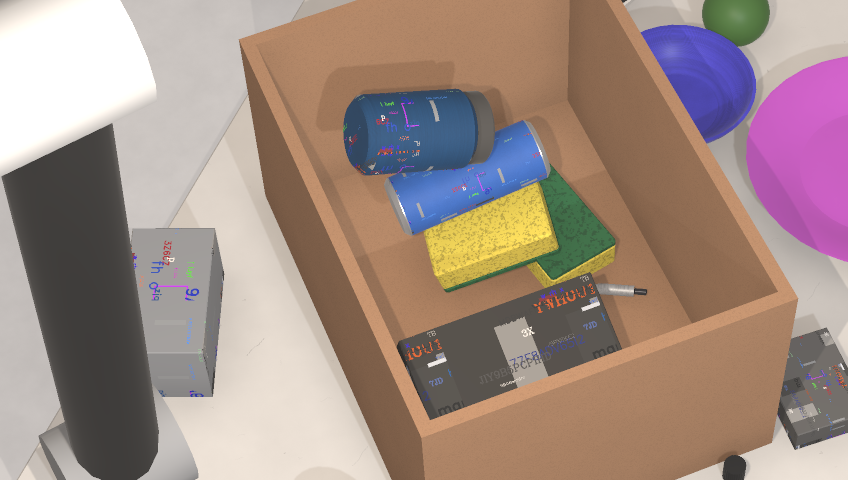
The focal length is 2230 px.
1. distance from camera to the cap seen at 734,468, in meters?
1.80 meters
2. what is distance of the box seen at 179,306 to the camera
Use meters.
1.84 meters
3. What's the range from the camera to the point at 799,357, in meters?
1.85 meters
